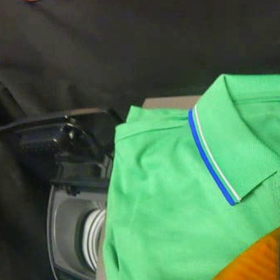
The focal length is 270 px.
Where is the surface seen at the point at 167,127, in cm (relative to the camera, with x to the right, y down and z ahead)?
(2.1, -1.0, 19.6)

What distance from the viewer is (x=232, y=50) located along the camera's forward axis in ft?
1.875

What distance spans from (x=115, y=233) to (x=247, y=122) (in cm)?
12.8

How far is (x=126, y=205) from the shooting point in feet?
0.598

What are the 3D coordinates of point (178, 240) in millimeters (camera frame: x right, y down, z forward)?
(16, 66, 147)

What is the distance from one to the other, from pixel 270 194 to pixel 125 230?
0.099 meters

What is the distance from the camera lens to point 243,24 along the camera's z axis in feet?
1.632

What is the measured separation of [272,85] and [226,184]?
0.089 meters

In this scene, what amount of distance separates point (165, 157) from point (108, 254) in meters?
0.093

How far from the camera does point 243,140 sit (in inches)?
5.86

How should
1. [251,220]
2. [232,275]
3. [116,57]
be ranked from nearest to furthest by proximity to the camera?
[232,275] < [251,220] < [116,57]

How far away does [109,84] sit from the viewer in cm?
84.0

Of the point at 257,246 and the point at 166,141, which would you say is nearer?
the point at 257,246

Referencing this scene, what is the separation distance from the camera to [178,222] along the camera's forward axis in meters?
0.155

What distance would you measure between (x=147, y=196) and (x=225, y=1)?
1.611ft

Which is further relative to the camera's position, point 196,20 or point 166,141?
point 196,20

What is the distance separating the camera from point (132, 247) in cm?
15.9

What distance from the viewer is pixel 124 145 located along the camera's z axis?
20.5 centimetres

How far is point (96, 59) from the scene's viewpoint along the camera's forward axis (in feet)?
2.491

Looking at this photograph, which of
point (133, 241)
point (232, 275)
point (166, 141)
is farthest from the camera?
point (166, 141)

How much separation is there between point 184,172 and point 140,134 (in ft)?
0.171

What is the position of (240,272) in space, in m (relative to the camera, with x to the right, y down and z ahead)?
(0.033, 0.065, 0.095)

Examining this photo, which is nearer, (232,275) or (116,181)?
(232,275)
